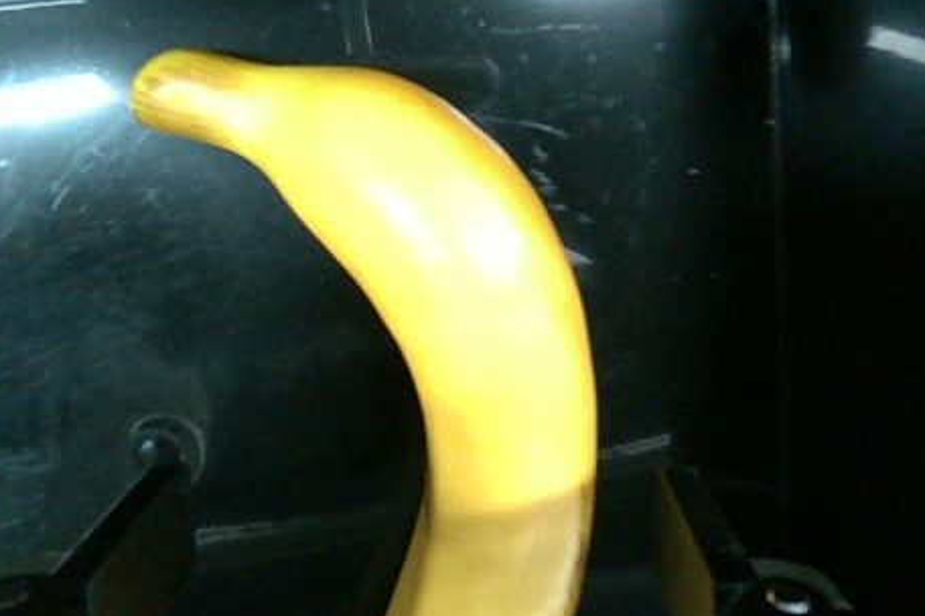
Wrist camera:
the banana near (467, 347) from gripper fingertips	51 millimeters
